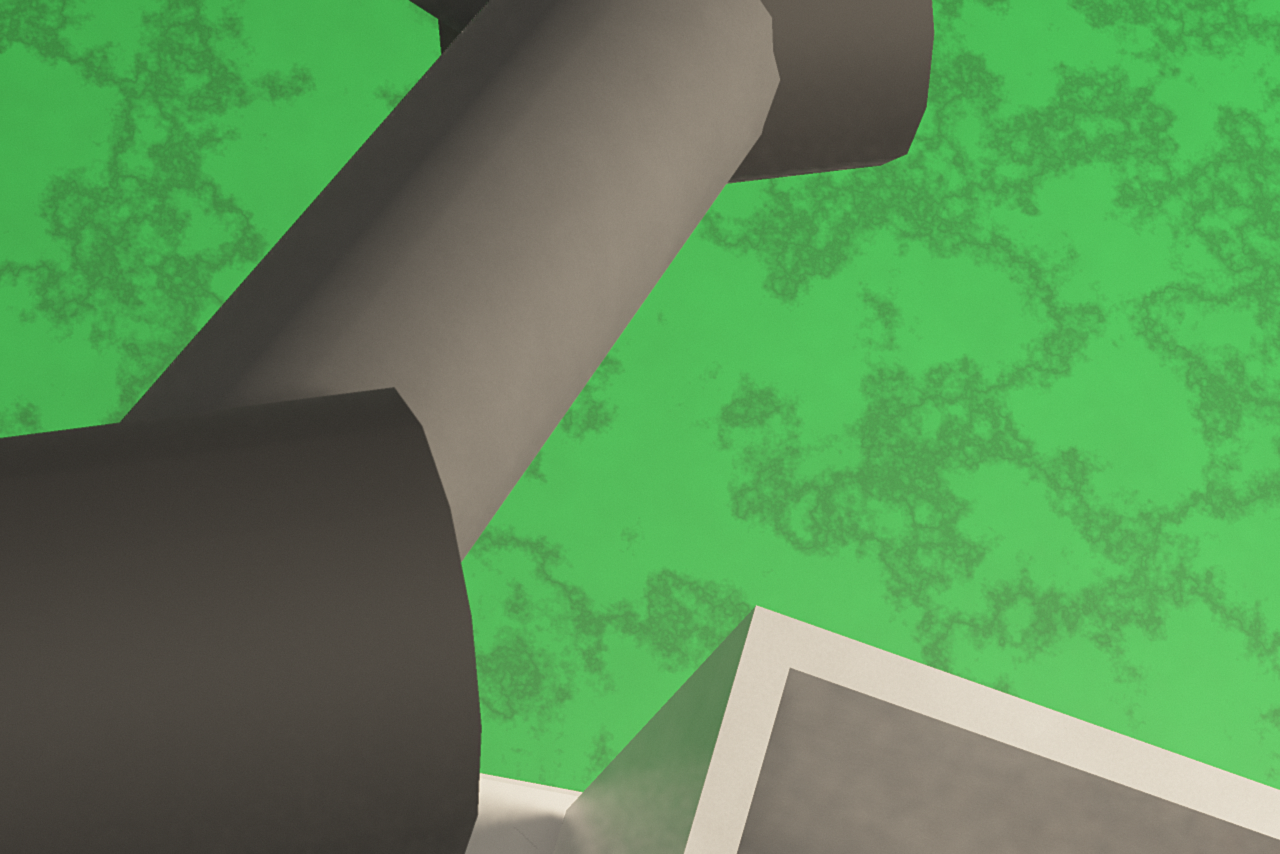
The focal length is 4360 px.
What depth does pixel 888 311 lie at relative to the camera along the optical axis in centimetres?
226.5

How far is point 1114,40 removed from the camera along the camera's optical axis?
7.693ft

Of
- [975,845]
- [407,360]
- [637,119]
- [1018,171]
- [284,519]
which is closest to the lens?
[284,519]

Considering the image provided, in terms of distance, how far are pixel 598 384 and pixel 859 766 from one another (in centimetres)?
111.3

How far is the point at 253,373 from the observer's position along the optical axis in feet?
2.55

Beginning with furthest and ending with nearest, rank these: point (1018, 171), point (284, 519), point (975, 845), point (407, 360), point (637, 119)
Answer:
point (1018, 171) → point (975, 845) → point (637, 119) → point (407, 360) → point (284, 519)

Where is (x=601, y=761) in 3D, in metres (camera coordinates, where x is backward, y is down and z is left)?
(-2.154, 0.165, 0.019)

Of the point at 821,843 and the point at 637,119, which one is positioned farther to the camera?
the point at 821,843

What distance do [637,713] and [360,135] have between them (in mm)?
329

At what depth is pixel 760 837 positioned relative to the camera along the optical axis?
3.909ft

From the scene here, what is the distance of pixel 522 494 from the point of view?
2.19 m

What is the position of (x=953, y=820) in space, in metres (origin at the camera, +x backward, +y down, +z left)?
(-1.130, 0.102, -0.081)

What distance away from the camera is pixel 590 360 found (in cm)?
86.3

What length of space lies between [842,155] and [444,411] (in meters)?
0.22

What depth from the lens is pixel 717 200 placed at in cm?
226.2

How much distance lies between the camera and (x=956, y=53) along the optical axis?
91.36 inches

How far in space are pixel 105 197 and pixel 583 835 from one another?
3.391 feet

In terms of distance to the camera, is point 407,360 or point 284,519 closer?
point 284,519

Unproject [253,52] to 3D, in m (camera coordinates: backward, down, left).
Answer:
(-2.229, -0.191, 0.197)

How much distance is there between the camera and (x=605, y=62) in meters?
0.90

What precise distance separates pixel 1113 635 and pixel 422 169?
1.43 m

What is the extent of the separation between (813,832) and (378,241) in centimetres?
39.3
